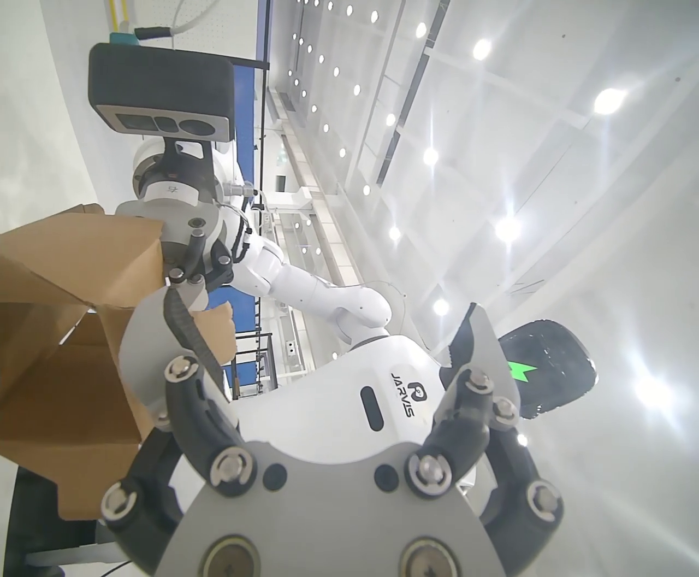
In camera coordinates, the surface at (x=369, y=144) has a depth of 597 cm.
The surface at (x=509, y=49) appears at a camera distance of 334 cm.
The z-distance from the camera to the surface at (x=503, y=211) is 391 cm.
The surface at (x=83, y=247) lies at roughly 11 cm from the camera.
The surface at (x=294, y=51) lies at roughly 701 cm from the camera.
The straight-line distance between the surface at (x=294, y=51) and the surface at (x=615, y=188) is 825 cm.
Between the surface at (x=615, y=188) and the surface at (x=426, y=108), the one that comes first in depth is the surface at (x=615, y=188).
